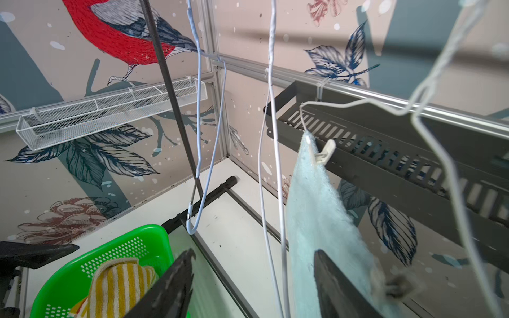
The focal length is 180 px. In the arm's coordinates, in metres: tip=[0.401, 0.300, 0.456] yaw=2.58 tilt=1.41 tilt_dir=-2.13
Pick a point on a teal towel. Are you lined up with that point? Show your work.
Teal towel: pixel (322, 228)
Where the gripper would land if lowered straight down: below the picture
Gap right in the picture ~ 0.091 m
Gap up in the picture ~ 0.095 m
Picture right, in the arm's axes = (cos(yaw), sin(yaw)) = (cos(2.58), sin(2.58)) = (-0.846, 0.533)
Picture up, in the arm's axes = (-sin(yaw), cos(yaw)) = (-0.533, -0.846)
Move = gap right * picture right + gap up * picture up = 0.091 * (-0.846, 0.533) + 0.095 * (-0.533, -0.846) = (-0.128, -0.032) m
Target = tip + move = (0.401, 0.300) + (-0.128, -0.032) = (0.273, 0.268) m
Distance to move = sqrt((-0.128)**2 + (-0.032)**2) = 0.132 m
Lined up (within 0.02 m)? 0.132 >= 0.02, so no
